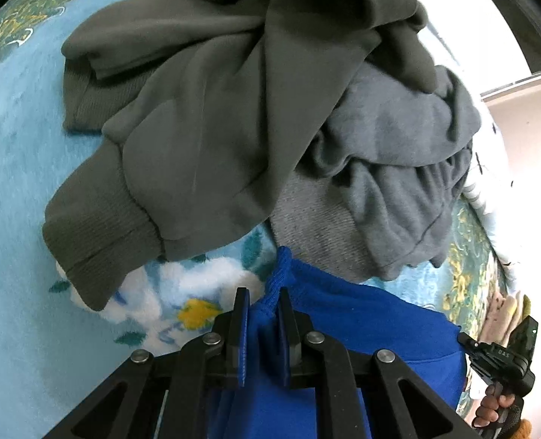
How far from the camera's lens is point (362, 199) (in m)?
0.136

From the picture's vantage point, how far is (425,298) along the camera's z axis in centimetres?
21.1

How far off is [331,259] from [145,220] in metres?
0.107

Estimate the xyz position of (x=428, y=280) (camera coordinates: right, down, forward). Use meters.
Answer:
(0.184, 0.068, 0.216)

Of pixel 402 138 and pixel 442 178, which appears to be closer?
pixel 402 138

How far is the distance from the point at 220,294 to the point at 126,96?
5.19 inches

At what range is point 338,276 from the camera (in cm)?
14.1

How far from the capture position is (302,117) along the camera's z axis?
0.113 m

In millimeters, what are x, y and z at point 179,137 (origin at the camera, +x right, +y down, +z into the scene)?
(-41, -38, 97)

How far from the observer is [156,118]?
94 mm

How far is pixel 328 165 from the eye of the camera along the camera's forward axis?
13.3 centimetres

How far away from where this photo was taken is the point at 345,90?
11.6cm

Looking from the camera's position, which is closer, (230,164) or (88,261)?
(88,261)

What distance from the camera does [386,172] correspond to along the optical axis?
151 mm

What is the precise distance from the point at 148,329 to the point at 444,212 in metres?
0.244

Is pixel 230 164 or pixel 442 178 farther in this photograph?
pixel 442 178

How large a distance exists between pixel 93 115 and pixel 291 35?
0.405ft

